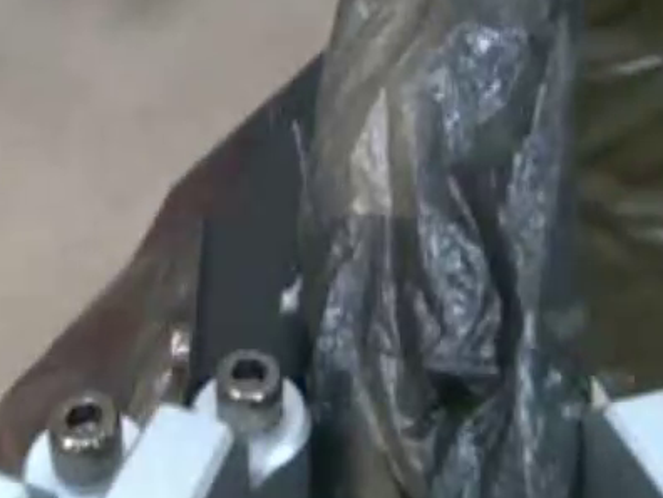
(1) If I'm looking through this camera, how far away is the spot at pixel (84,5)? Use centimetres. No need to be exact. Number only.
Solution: 61
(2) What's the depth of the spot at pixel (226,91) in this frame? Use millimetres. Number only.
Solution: 619
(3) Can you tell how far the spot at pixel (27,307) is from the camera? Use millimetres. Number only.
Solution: 455
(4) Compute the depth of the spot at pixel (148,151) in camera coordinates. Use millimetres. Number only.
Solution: 555
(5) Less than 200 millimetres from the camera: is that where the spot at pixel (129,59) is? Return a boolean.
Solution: False
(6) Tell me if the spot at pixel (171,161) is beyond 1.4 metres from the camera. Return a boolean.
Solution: False
